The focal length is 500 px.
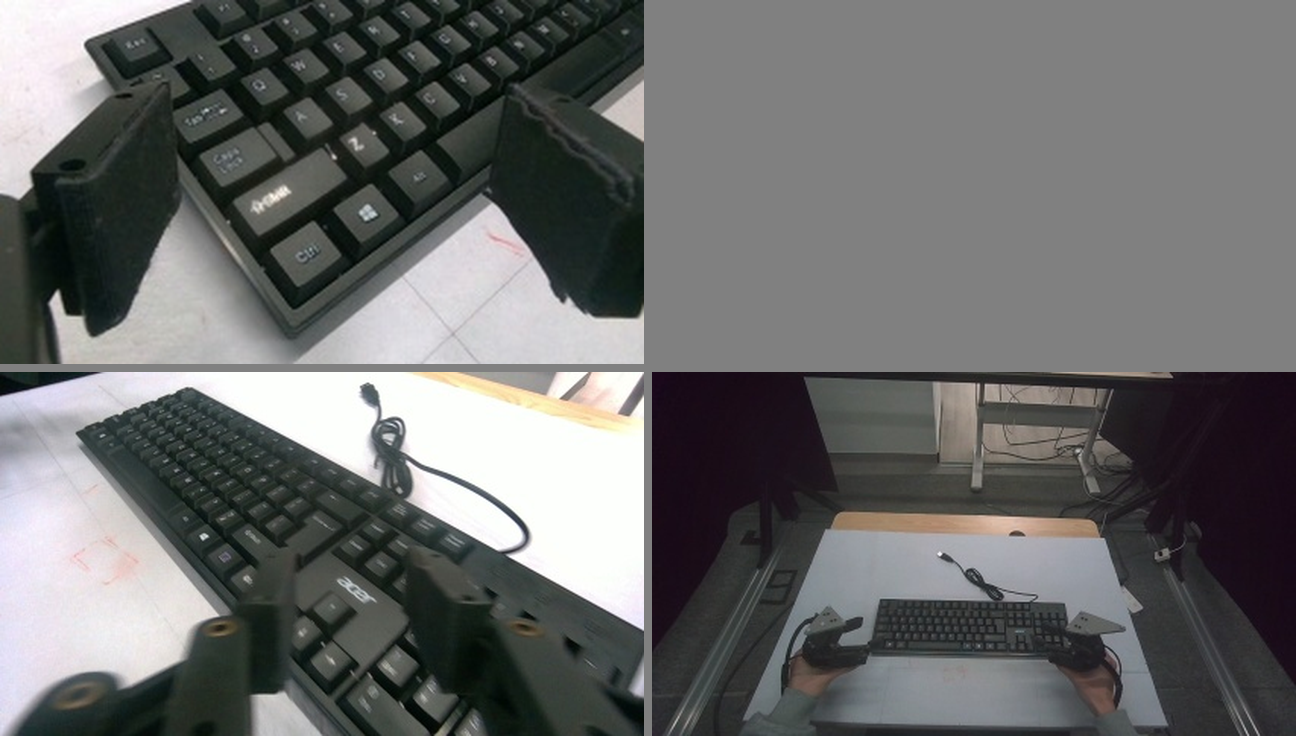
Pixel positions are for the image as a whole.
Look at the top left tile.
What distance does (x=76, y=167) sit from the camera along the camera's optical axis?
0.077m

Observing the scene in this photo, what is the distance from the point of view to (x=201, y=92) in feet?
0.565

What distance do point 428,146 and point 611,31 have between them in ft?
0.398

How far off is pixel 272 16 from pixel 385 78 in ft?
0.177

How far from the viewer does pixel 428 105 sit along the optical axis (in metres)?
0.182

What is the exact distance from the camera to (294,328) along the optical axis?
0.139m

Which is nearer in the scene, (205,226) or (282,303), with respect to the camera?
(282,303)

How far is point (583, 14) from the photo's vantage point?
0.227m

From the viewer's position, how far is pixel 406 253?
0.561 feet

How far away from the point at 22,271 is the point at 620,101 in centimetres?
25.0

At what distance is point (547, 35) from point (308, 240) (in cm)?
14.7

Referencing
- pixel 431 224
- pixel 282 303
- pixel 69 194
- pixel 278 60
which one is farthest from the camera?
pixel 278 60

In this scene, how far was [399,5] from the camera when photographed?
214 mm

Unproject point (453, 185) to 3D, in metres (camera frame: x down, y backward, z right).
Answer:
(0.001, -0.172, 0.045)

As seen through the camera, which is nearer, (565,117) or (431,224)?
(565,117)

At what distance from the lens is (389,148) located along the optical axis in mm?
175

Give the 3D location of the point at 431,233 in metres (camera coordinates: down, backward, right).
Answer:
(0.018, -0.177, 0.038)

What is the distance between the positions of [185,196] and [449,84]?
10.8 cm

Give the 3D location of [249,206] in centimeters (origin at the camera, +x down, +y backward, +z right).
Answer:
(0.7, -14.9, -2.2)

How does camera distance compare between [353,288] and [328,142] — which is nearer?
[353,288]

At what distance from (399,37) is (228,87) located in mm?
72

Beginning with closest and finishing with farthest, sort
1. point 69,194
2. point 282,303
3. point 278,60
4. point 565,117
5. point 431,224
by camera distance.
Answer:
point 69,194 < point 565,117 < point 282,303 < point 431,224 < point 278,60

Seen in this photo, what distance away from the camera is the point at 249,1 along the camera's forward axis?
0.642 ft
